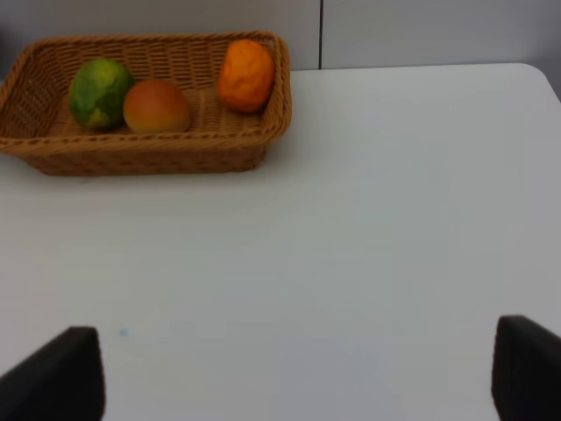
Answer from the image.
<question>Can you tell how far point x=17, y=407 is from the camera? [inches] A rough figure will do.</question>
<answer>3 inches</answer>
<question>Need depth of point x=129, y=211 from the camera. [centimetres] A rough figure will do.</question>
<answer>52 centimetres</answer>
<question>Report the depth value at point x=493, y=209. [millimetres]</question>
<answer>496 millimetres</answer>
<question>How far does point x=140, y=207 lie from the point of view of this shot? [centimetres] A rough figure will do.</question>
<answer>52 centimetres</answer>
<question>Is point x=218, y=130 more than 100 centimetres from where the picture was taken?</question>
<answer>No</answer>
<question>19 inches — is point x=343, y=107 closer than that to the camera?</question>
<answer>No</answer>
